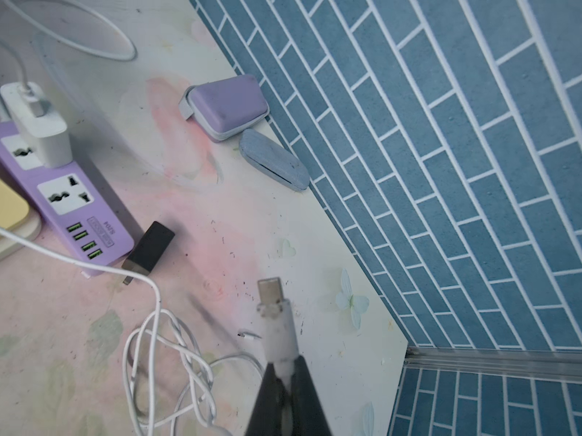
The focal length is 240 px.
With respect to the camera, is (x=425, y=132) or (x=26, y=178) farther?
(x=425, y=132)

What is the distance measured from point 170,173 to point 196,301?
0.581ft

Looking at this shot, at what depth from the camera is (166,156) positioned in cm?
36.1

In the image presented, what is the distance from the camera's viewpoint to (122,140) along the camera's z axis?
32.7 centimetres

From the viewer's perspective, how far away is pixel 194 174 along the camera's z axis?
1.255ft

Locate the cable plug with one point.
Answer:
[272,314]

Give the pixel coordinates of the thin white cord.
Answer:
(158, 301)

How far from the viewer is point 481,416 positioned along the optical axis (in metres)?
0.476

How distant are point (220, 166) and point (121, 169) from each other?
14.9 cm

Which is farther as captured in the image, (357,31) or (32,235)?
(357,31)

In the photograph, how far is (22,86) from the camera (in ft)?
0.628

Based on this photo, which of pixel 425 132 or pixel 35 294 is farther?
pixel 425 132

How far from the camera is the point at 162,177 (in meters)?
0.347

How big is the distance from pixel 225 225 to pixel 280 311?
12.84 inches

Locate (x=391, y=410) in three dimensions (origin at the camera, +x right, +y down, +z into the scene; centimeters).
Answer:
(21.3, 38.2, 51.8)

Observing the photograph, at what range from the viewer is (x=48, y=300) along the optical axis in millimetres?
231

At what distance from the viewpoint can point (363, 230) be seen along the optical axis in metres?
0.538

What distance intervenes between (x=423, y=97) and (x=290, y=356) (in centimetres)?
42.8

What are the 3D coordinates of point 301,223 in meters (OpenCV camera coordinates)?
(0.021, 0.013, 0.510)
